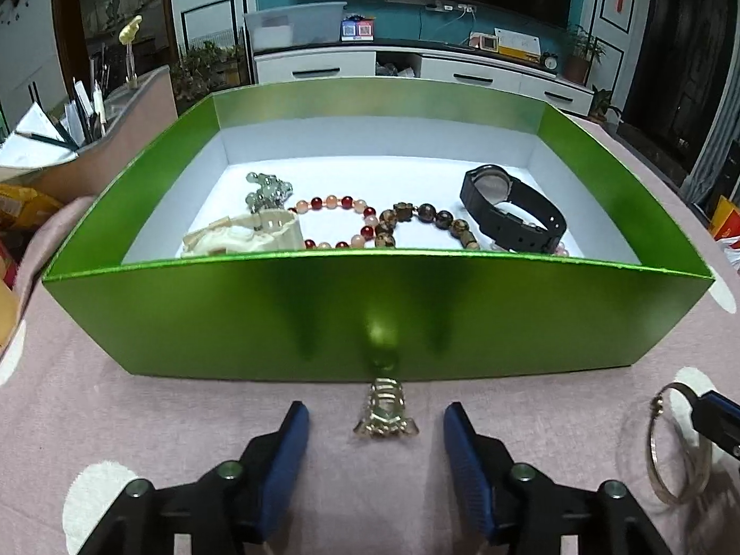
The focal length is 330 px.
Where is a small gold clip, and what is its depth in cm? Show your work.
Location: (385, 411)
Opposite edges: (386, 378), (386, 438)
Apparent span = 438 - 378 = 60 px
True span ≈ 2.3 cm
Distance = focal length * true span / apparent span = 330 * 2.3 / 60 = 12.6 cm
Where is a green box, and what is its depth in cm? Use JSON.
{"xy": [374, 313], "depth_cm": 9.5}
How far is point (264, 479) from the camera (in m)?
0.08
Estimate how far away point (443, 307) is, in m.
0.09
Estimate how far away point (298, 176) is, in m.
0.23
